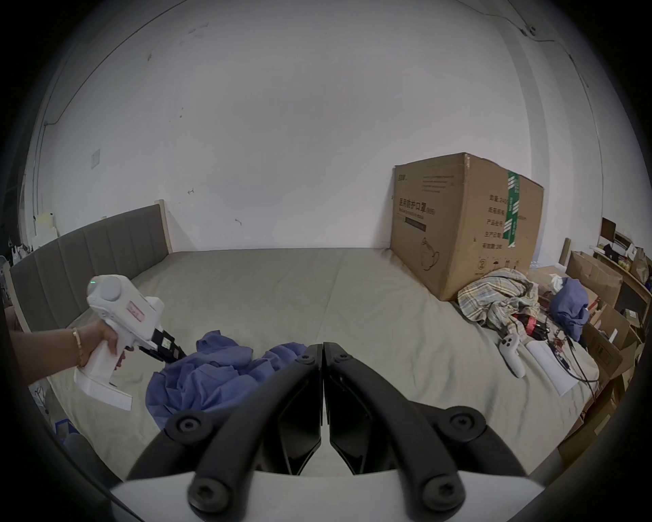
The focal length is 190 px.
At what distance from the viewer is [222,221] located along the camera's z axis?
1070mm

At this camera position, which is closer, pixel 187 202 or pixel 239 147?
pixel 239 147

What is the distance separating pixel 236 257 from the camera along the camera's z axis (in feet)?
3.213

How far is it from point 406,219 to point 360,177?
1.153ft

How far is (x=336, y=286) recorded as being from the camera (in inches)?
27.27

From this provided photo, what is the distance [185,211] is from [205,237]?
240 millimetres

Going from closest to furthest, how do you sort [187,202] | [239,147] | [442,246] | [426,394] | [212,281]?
[426,394] → [442,246] → [212,281] → [239,147] → [187,202]

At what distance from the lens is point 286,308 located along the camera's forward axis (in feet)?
1.835

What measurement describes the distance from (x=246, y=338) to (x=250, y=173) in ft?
3.000

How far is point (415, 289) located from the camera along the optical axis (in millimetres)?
669

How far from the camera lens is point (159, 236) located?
963 millimetres

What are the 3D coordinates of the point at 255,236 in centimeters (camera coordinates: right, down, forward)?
(-42.6, -15.0, 111.5)

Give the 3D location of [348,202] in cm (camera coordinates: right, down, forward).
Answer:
(12.7, -33.4, 105.9)

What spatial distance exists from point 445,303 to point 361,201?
0.717m

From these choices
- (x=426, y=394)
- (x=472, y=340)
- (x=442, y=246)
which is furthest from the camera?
(x=442, y=246)

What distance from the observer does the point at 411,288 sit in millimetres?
679

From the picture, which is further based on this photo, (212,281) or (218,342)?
(212,281)

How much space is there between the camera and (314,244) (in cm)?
114.5

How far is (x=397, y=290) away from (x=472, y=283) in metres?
0.276

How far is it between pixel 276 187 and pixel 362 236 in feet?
1.886

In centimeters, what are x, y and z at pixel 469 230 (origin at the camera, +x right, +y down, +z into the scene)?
(45.4, -9.8, 49.6)

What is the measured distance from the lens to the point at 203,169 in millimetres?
941

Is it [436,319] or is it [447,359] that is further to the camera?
[436,319]
